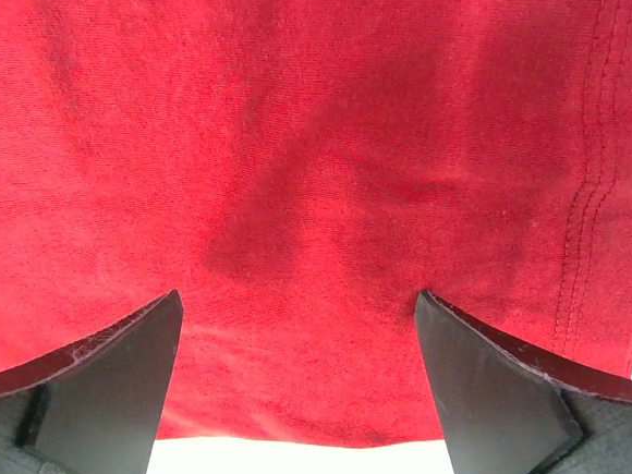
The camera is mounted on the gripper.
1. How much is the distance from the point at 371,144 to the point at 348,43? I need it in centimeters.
2.9 cm
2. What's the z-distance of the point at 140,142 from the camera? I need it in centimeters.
13.6 cm
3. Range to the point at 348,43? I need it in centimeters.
11.5 cm
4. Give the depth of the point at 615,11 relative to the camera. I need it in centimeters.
10.6 cm
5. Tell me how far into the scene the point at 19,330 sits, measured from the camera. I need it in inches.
7.4 in
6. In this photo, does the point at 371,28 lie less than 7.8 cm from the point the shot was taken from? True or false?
False
